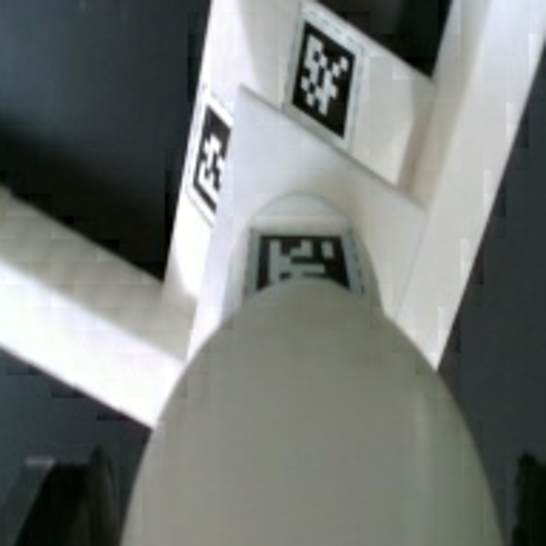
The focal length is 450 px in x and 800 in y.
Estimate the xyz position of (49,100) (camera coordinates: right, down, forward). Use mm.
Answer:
(-89, -38, 180)

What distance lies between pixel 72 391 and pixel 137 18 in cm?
10.2

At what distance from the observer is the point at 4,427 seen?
0.216m

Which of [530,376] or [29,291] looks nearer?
[29,291]

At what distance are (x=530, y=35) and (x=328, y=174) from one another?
0.078 meters

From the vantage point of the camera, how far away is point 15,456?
0.220 meters

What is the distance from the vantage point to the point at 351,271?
0.100 m

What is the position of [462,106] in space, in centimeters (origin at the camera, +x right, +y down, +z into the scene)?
(6.4, -3.2, 15.1)

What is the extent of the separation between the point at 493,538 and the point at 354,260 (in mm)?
48

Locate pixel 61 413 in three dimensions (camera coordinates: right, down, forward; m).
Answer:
(-0.099, 0.037, 0.214)

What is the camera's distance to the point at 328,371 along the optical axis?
0.062m

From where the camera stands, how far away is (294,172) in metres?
0.122

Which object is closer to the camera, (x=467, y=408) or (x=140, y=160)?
(x=140, y=160)

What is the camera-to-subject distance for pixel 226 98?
0.164m

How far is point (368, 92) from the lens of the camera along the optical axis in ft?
0.538

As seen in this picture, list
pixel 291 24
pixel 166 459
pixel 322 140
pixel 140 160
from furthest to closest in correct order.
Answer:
pixel 140 160, pixel 291 24, pixel 322 140, pixel 166 459

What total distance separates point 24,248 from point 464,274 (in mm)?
166

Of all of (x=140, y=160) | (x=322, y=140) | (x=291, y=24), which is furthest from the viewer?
(x=140, y=160)

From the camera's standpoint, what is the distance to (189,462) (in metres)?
0.061

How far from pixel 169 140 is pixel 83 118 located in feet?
0.111

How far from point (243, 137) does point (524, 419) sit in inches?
6.82

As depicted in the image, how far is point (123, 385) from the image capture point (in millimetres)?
174

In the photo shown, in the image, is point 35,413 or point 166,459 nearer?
point 166,459
